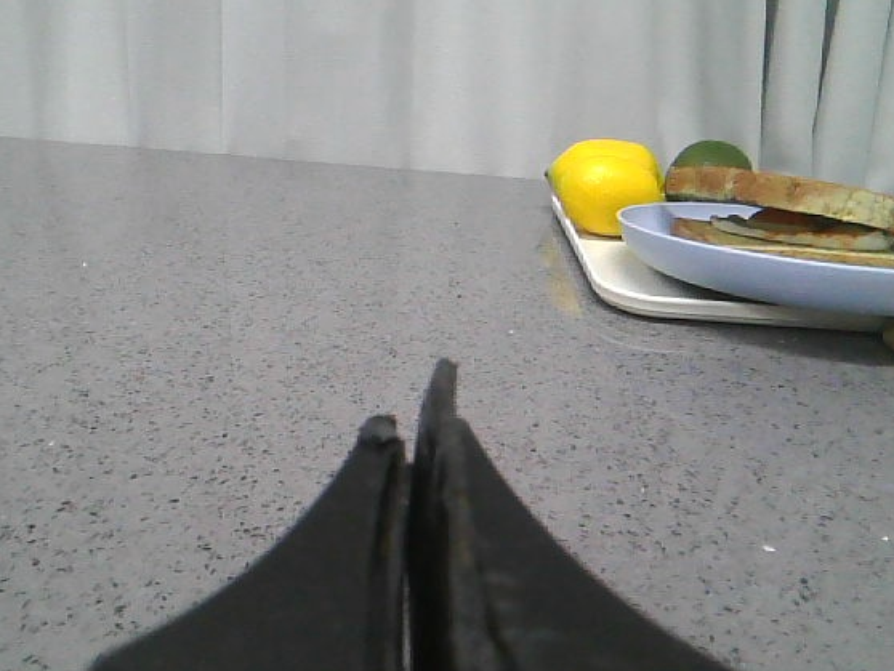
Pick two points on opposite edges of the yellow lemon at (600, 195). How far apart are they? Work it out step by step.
Physical span ≈ 6.3 cm
Edges: (572, 221), (638, 163)
Span in pixels = √((638 − 572)² + (221 − 163)²) = 88 px
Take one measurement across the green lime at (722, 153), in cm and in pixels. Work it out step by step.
Physical span ≈ 5.2 cm
Edges: (680, 153), (746, 154)
Span in pixels = √((746 − 680)² + (154 − 153)²) = 66 px
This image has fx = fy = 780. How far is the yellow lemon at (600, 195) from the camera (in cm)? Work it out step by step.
Distance from the camera = focal length × physical span ÷ span in pixels = 780 × 6.3 ÷ 88 = 55.8 cm
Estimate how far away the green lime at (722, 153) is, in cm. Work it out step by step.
Distance from the camera = focal length × physical span ÷ span in pixels = 780 × 5.2 ÷ 66 = 61.5 cm
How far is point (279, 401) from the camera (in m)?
0.330
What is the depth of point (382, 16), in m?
0.729
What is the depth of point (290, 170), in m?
0.743
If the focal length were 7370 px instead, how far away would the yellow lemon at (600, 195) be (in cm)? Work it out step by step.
Distance from the camera = focal length × physical span ÷ span in pixels = 7370 × 6.3 ÷ 88 = 527.6 cm
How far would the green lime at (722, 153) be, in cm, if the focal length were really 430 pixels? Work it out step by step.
Distance from the camera = focal length × physical span ÷ span in pixels = 430 × 5.2 ÷ 66 = 33.9 cm
